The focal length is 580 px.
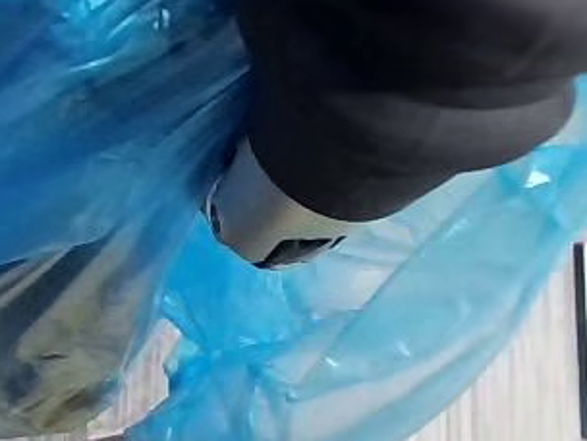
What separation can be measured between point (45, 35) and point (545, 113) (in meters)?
0.072

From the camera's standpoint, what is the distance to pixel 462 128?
0.069 m

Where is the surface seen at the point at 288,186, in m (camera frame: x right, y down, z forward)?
(-0.001, -0.005, 0.087)

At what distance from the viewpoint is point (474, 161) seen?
75mm

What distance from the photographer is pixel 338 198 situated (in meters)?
0.086

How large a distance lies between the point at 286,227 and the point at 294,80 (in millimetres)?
32

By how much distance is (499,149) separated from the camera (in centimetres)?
7.3

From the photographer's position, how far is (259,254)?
105mm

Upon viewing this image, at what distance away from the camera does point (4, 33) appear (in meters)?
0.087

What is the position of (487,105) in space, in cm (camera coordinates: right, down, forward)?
(2.2, -1.3, 6.6)

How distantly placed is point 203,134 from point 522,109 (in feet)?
0.160

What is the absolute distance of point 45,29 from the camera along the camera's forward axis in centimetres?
8.5

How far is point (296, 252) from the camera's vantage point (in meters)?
0.104

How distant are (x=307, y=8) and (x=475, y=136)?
2.6 centimetres

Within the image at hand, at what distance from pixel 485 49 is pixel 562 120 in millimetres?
24

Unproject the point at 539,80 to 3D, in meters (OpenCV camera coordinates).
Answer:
(0.026, -0.015, 0.063)

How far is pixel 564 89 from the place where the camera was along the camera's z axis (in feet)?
0.233
